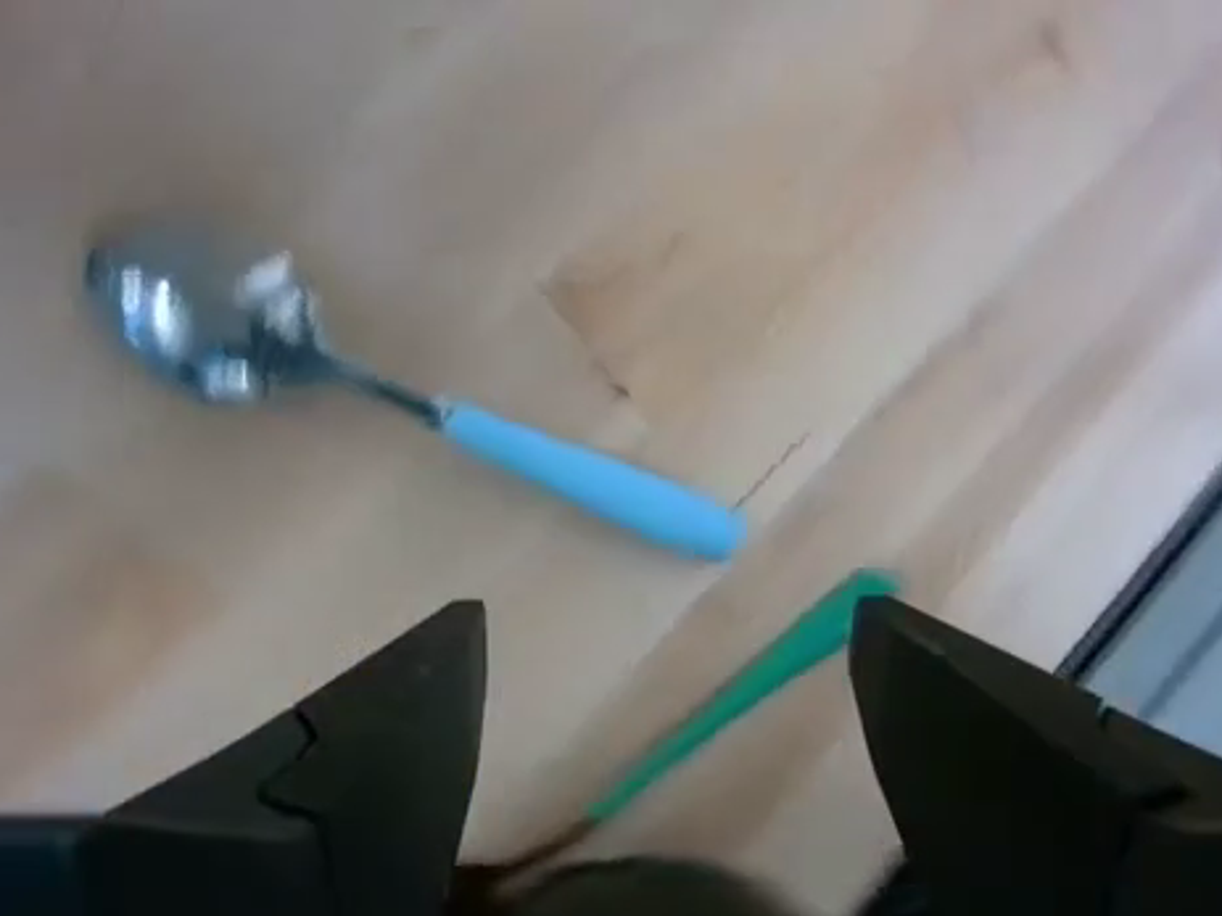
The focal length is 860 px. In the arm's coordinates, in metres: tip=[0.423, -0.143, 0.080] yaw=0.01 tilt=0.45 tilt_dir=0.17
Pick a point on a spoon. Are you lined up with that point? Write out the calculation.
Spoon: at (209, 307)
Where the gripper would land: (465, 469)
Gap right in the image ~ -0.049 m
Gap up in the image ~ 0.037 m
Image right, in the arm's axes = (cos(yaw), sin(yaw)) = (cos(0.01), sin(0.01)) = (1.000, 0.010)
Image up, in the arm's axes = (-sin(yaw), cos(yaw)) = (-0.010, 1.000)
Move = gap right * image right + gap up * image up = -0.049 * (1.000, 0.010) + 0.037 * (-0.010, 1.000) = (-0.049, 0.037) m
New position = tip + move = (0.423, -0.143) + (-0.049, 0.037) = (0.374, -0.106) m
Distance to move = sqrt((-0.049)**2 + 0.037**2) = 0.061 m
Lined up (within 0.02 m)? 0.061 >= 0.02, so no
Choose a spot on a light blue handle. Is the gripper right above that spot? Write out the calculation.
Light blue handle: at (632, 497)
Where the gripper would land: (465, 469)
Gap right in the image ~ 0.037 m
Gap up in the image ~ -0.009 m
Image right, in the arm's axes = (cos(yaw), sin(yaw)) = (cos(0.01), sin(0.01)) = (1.000, 0.010)
Image up, in the arm's axes = (-sin(yaw), cos(yaw)) = (-0.010, 1.000)
Move = gap right * image right + gap up * image up = 0.037 * (1.000, 0.010) + (-0.009) * (-0.010, 1.000) = (0.037, -0.009) m
New position = tip + move = (0.423, -0.143) + (0.037, -0.009) = (0.460, -0.152) m
Distance to move = sqrt(0.037**2 + (-0.009)**2) = 0.038 m
Lined up (within 0.02 m)? 0.038 >= 0.02, so no
